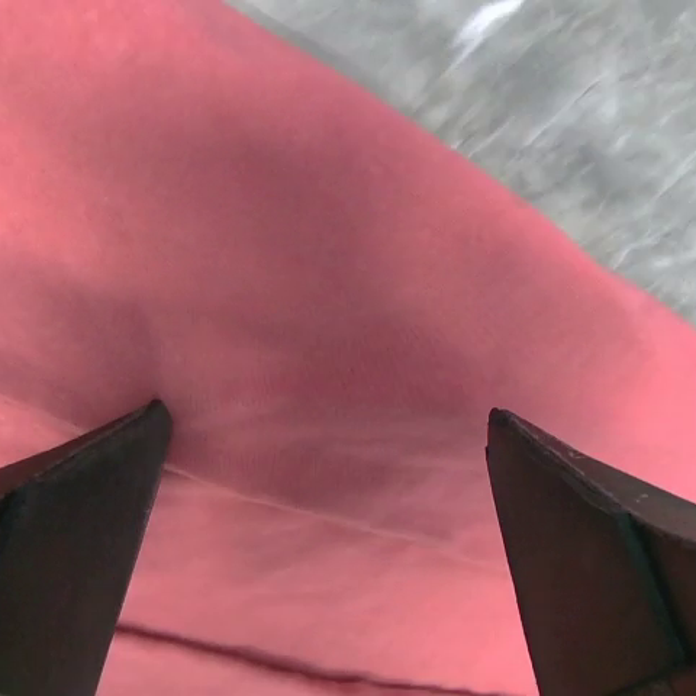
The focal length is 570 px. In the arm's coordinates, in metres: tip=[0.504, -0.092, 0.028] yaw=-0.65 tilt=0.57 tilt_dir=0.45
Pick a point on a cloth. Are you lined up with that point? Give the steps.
Cloth: pixel (141, 203)
Going straight down, the gripper lands at: (311, 398)
Gap right in the picture ≈ -0.040 m
Gap up in the picture ≈ 0.055 m
Picture right, in the arm's axes = (cos(yaw), sin(yaw)) = (cos(-0.65), sin(-0.65)) = (0.796, -0.605)
Picture up, in the arm's axes = (-sin(yaw), cos(yaw)) = (0.605, 0.796)
Move = gap right * picture right + gap up * picture up = -0.040 * (0.796, -0.605) + 0.055 * (0.605, 0.796) = (0.001, 0.068) m
New position = tip + move = (0.504, -0.092) + (0.001, 0.068) = (0.505, -0.024) m
Distance to move = sqrt(0.001^2 + 0.068^2) = 0.068 m
Lined up (within 0.02 m)? 0.068 >= 0.02, so no
